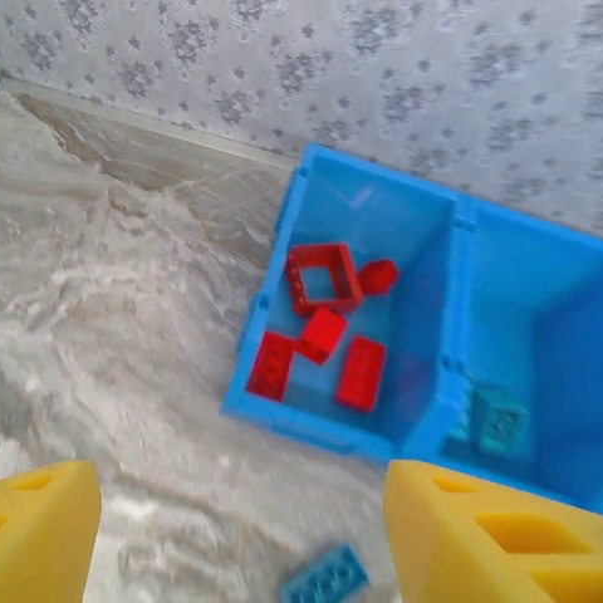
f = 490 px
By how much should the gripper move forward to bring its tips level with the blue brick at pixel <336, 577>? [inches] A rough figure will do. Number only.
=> 7
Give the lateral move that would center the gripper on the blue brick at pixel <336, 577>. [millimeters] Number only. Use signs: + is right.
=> 72
